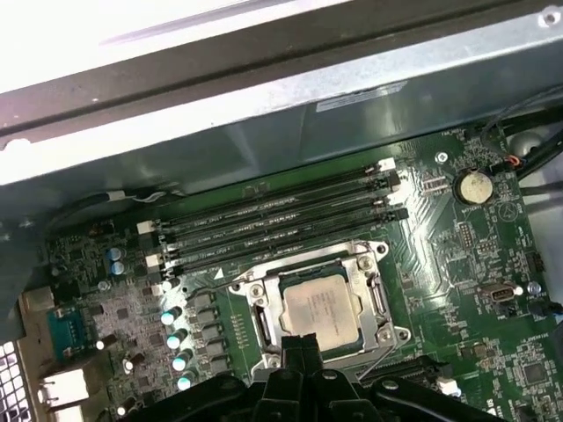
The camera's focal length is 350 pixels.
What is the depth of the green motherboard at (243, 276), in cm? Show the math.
Real size ~ 30.8 cm
Opposite edges: (52, 279), (542, 273)
Apparent size = sqrt((542 - 52)**2 + (279 - 273)**2) = 490 px
Depth = focal length * real size / apparent size = 350 * 30.8 / 490 = 22.0 cm
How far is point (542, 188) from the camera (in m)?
0.235
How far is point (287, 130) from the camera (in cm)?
13.3
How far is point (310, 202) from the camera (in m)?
0.219
